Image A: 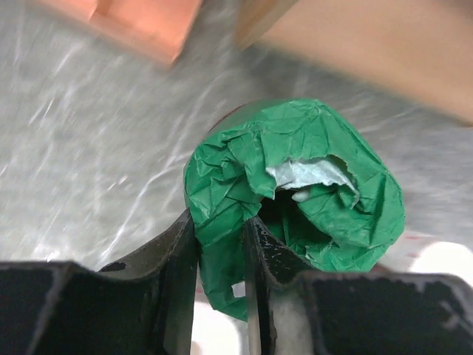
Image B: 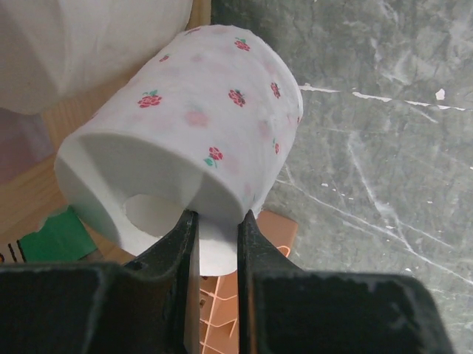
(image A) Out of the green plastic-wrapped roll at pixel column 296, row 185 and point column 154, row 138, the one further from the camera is point column 154, row 138.
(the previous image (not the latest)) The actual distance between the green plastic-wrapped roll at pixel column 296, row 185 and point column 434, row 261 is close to 32.0 cm.
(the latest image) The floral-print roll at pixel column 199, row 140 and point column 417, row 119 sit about 20.9 cm from each other.
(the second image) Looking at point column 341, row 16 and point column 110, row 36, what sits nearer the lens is point column 110, row 36.
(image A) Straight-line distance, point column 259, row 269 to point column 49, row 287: 4.8 cm.
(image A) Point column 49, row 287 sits 3.6 cm from the camera.
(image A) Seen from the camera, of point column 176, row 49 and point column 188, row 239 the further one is point column 176, row 49.
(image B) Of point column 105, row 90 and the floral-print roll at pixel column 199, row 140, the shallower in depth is the floral-print roll at pixel column 199, row 140.
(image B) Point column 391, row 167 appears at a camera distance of 26.9 cm.
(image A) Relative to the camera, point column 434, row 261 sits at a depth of 33.0 cm.
